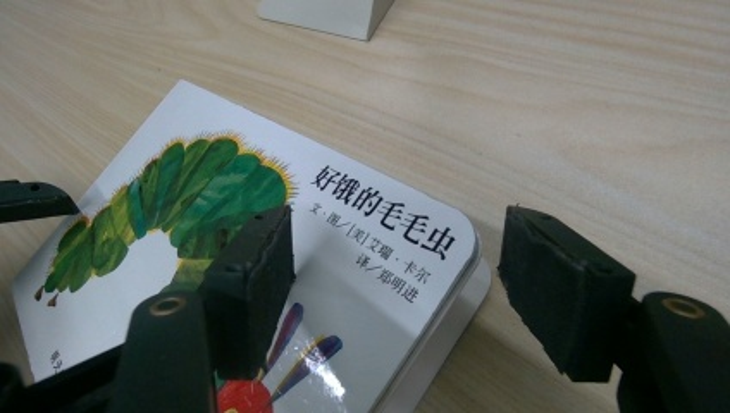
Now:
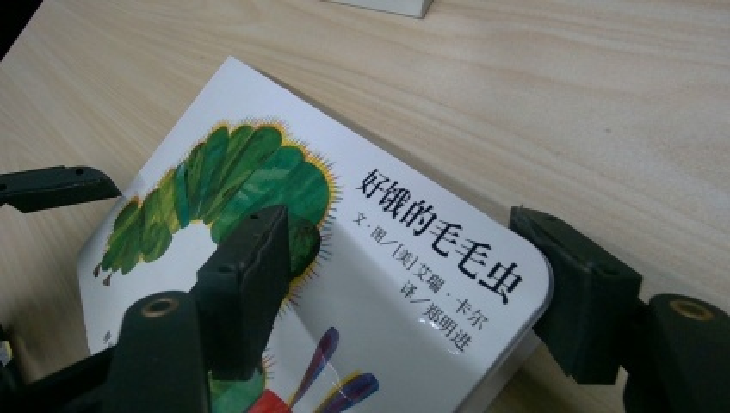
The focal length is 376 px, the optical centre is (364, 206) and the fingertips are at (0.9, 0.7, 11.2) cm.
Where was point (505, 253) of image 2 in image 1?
[440, 221]
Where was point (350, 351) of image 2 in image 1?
[314, 320]
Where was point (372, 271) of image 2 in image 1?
[330, 249]
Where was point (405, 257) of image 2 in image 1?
[358, 234]
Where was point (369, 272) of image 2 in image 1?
[322, 251]
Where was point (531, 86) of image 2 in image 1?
[458, 99]
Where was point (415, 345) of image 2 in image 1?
[371, 304]
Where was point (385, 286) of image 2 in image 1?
[342, 261]
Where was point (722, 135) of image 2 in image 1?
[599, 138]
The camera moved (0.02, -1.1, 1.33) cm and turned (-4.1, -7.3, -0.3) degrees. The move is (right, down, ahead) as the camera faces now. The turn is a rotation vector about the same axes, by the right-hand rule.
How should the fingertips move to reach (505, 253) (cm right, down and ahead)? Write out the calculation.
Same point in image 1: (440, 221)
Lens distortion: small
Corrected for the turn = (440, 221) rotated by (4.1, 7.3, 0.3) degrees = (491, 195)
Shift in y = 195 - 253 = -58 px
Pixels from centre = 195 - 206 = -11 px
Depth = (focal length * move down - pixels from centre * move ahead) / shift = (376 * (-1.1) - (-11) * 1.33) / (-58) = (-413.6 - (-14.63)) / (-58) = -398.97 / (-58) = 6.9 cm
Right of the camera = (x - centre x) * depth / focal length = (505 - 364) * 6.9 / 376 = 2.6 cm
Down from the camera = (y - centre y) * depth / focal length = (253 - 206) * 6.9 / 376 = 0.9 cm
From the fingertips = (right, down, depth) - fingertips = (2.6, 0.9, 6.9) - (0.9, 0.7, 11.2) = (1.7, 0.2, -4.3) cm
Between the fingers? maybe
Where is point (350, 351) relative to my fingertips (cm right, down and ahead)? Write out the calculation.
Same point in image 1: (314, 320)
Lens distortion: small
Corrected for the turn = (314, 320) rotated by (4.1, 7.3, 0.3) degrees = (362, 290)
Shift in y = 290 - 351 = -61 px
Pixels from centre = 290 - 206 = 84 px
Depth = (focal length * move down - pixels from centre * move ahead) / shift = (376 * (-1.1) - 84 * 1.33) / (-61) = (-413.6 - 111.72) / (-61) = -525.32 / (-61) = 8.6 cm
Right of the camera = (x - centre x) * depth / focal length = (350 - 364) * 8.6 / 376 = -0.3 cm
Down from the camera = (y - centre y) * depth / focal length = (351 - 206) * 8.6 / 376 = 3.3 cm
From the fingertips = (right, down, depth) - fingertips = (-0.3, 3.3, 8.6) - (0.9, 0.7, 11.2) = (-1.2, 2.6, -2.6) cm
Between the fingers? maybe
